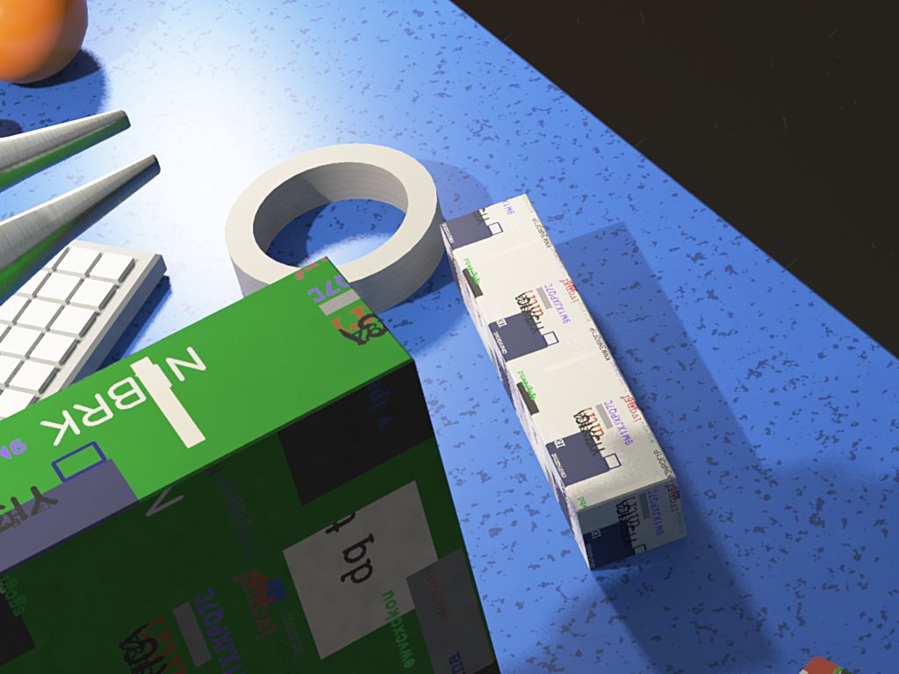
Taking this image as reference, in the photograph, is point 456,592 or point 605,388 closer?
point 456,592

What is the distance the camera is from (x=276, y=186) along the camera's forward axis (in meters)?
1.197

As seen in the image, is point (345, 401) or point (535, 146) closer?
point (345, 401)

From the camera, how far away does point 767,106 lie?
2323 mm

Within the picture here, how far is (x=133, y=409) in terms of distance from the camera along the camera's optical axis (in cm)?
75.0

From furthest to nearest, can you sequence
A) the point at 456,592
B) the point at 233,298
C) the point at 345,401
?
the point at 233,298 → the point at 456,592 → the point at 345,401

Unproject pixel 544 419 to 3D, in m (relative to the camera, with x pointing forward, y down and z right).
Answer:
(1.031, 0.035, 0.040)

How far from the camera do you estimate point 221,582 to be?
757 millimetres

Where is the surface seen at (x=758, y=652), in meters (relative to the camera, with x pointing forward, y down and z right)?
(0.971, 0.124, 0.122)

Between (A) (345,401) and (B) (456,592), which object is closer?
(A) (345,401)

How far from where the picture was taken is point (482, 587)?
102.1cm

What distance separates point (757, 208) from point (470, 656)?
1432 millimetres

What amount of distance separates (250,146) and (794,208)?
40.81 inches

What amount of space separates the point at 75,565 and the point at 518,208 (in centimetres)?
45.0

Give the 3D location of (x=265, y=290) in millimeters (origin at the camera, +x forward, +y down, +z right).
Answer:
(778, -15, -58)

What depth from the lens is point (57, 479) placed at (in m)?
0.735

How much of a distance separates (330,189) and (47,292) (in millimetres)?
147

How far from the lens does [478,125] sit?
48.84 inches

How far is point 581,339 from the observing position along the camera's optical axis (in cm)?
106.2

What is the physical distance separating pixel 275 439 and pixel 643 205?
47.2 centimetres

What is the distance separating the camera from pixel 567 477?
1.005 meters

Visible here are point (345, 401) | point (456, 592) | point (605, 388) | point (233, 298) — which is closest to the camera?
point (345, 401)

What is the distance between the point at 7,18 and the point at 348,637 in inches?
23.32
